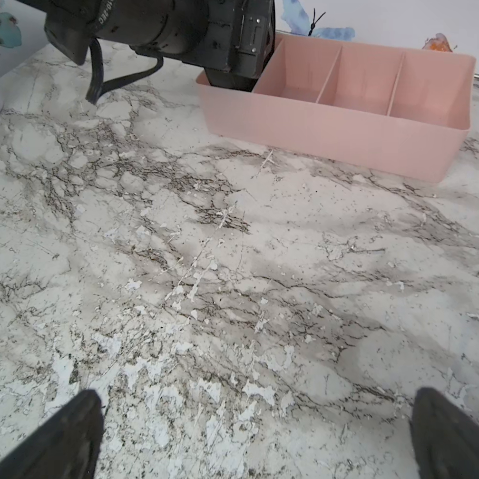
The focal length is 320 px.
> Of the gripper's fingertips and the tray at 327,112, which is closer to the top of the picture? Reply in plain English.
The tray at 327,112 is nearer the top of the picture than the gripper's fingertips.
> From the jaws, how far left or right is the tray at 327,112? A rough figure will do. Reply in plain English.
The lateral move that lines the hand up with the tray at 327,112 is 8 cm right.
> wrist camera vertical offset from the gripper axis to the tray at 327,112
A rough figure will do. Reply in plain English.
In the gripper's frame, the tray at 327,112 sits relative to its pointing line, up or down, at 4 cm up.
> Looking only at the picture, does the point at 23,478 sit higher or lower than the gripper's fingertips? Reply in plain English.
The point at 23,478 is lower in the picture.
